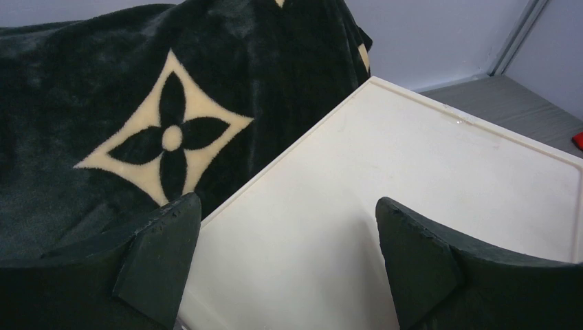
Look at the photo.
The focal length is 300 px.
Query: Give me the depth of pixel x=67, y=114. In mm, please. A rough figure will do.
Result: ~250 millimeters
Query: I'd like the distance from the camera to pixel x=568, y=236. In mm, please. A rough figure will do.
Result: ~154 millimeters
Query: Give me the depth of pixel x=115, y=112. In mm, please. A rough figure will do.
Result: ~261 millimeters
Query: Guess how far pixel x=124, y=181 is from the lens. In mm, please. A rough figure will do.
Result: ~263 millimeters
Query: please estimate depth for pixel x=53, y=153
In mm, please. A rough figure will do.
Result: ~244 millimeters
Query: Depth reading at pixel x=94, y=231? In mm, please. A rough figure will do.
Result: ~262 millimeters
Query: Pixel x=94, y=231 is how far from pixel x=115, y=112? In mm, please. A rough figure will do.
Result: ~107 millimeters
Query: Tell me the distance from the viewpoint to pixel x=146, y=160. In mm, please. A rough figure will do.
Result: ~267 millimeters
